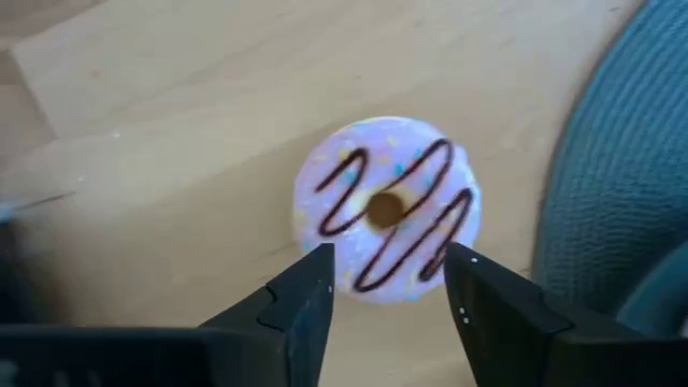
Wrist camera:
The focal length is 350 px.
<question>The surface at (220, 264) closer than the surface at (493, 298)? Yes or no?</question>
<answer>no</answer>
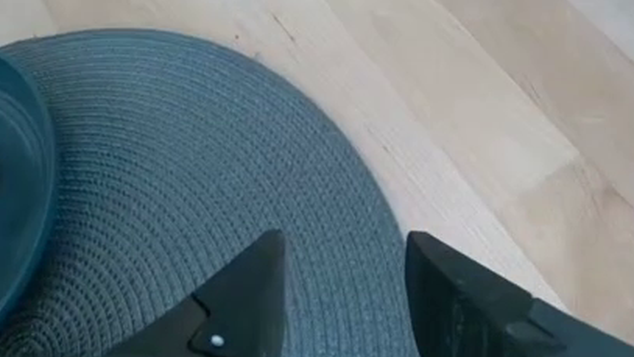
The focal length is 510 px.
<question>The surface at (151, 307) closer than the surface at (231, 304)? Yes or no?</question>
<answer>no</answer>
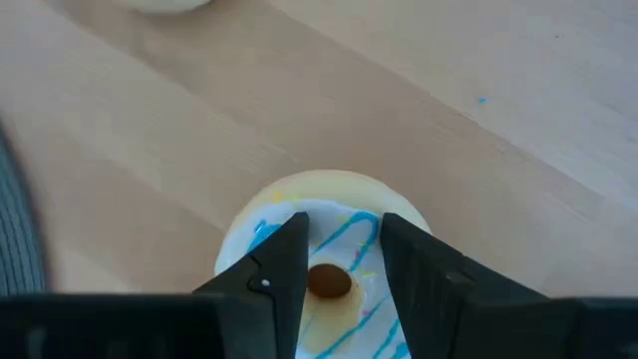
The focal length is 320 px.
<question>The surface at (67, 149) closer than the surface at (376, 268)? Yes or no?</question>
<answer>no</answer>
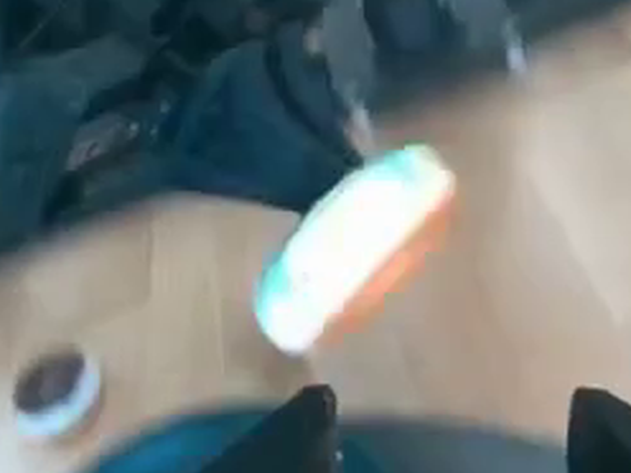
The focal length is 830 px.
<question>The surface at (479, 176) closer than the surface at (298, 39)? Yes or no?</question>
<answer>no</answer>
